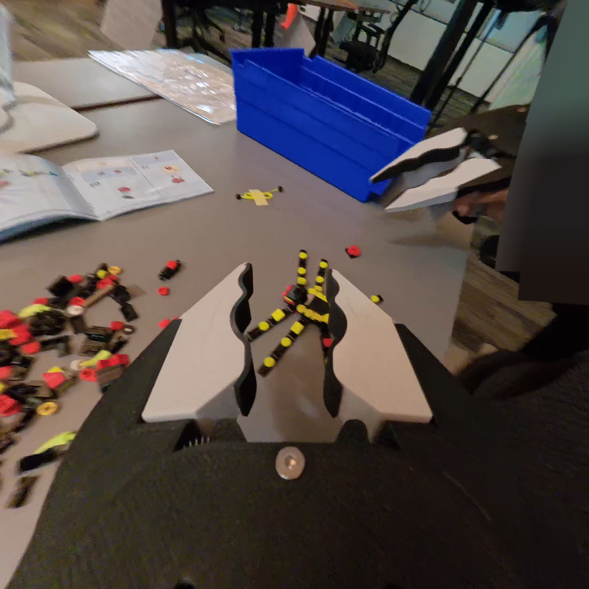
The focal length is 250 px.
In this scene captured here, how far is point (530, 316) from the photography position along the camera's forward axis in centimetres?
147.9

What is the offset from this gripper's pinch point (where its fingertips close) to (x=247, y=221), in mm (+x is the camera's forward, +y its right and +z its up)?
(159, -60, 78)

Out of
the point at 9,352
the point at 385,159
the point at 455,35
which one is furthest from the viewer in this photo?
the point at 455,35

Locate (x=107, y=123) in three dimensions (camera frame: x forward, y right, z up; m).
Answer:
(0.359, -0.271, 0.248)

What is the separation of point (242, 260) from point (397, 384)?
0.230 meters

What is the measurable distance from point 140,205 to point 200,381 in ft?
0.927

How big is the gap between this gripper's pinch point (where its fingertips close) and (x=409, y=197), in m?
0.176

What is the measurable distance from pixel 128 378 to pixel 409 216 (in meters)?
0.448

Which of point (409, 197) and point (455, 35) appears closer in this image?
point (409, 197)

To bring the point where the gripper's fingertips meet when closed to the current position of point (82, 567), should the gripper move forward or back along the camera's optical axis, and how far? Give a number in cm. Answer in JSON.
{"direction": "back", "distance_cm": 11.5}

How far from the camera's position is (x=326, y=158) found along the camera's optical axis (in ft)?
1.264

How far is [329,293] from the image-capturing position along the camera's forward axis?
0.130 metres

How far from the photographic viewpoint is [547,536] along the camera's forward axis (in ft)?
0.439

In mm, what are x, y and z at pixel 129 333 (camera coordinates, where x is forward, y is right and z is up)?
(199, -133, -32)

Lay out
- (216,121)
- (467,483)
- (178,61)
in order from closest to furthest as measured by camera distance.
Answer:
(467,483), (216,121), (178,61)

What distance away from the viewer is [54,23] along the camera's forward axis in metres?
2.192

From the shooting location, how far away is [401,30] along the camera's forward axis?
14.806 feet

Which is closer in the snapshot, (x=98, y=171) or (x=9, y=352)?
(x=9, y=352)

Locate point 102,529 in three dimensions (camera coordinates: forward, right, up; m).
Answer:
(0.042, -0.032, -0.040)

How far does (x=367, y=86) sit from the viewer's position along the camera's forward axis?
0.461 m

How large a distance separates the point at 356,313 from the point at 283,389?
13.3cm

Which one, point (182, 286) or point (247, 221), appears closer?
point (182, 286)

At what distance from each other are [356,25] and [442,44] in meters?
3.111

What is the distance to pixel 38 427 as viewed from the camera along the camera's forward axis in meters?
0.156

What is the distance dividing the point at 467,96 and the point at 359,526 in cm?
661.7

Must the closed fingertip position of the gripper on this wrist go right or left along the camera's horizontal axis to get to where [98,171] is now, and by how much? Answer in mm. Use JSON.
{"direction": "left", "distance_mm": 231}

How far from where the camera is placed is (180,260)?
0.254 m
